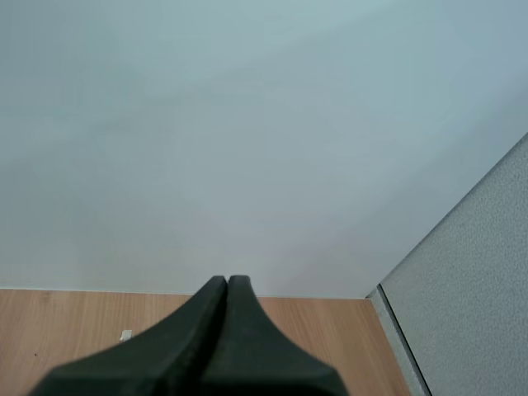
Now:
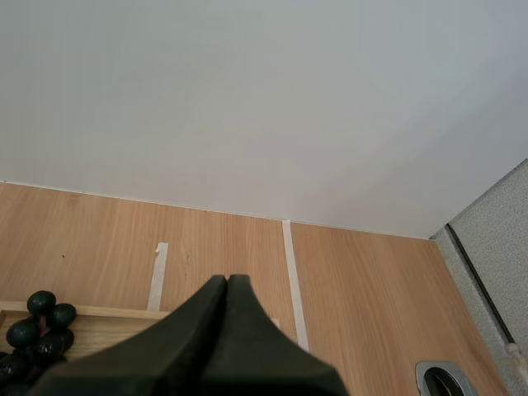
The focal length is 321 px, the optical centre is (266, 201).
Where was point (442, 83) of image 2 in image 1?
[343, 196]
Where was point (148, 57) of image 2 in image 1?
[107, 197]
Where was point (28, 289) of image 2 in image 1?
[1, 393]
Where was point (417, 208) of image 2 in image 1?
[348, 276]
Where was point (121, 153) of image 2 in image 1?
[88, 259]
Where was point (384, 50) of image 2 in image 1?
[292, 180]
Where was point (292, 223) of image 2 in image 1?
hidden
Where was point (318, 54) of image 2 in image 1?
[241, 186]
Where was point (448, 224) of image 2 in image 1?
[380, 284]
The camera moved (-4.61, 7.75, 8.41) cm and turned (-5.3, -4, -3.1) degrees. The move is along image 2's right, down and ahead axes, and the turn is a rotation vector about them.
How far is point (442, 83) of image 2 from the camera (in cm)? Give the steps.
Match in image 1: (343, 196)
Lens distortion: small
Without the rotation = (343, 196) rotated by (5.3, 4, 3.1) degrees = (369, 171)
Shift in y = 171 - 83 = 88 px
Pixels from centre = 171 - 201 = -30 px
Depth = (focal length × move down - pixels from centre × move ahead) / shift = (321 × 7.75 - (-30) × 8.41) / 88 = (2487.75 - (-252.3)) / 88 = 2740.05 / 88 = 31.1 cm
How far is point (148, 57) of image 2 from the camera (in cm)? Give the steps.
Match in image 1: (107, 197)
Lens distortion: small
Without the rotation = (107, 197) rotated by (5.3, 4, 3.1) degrees = (134, 160)
Shift in y = 160 - 57 = 103 px
Pixels from centre = 160 - 201 = -41 px
Depth = (focal length × move down - pixels from centre × move ahead) / shift = (321 × 7.75 - (-41) × 8.41) / 103 = (2487.75 - (-344.81)) / 103 = 2832.56 / 103 = 27.5 cm
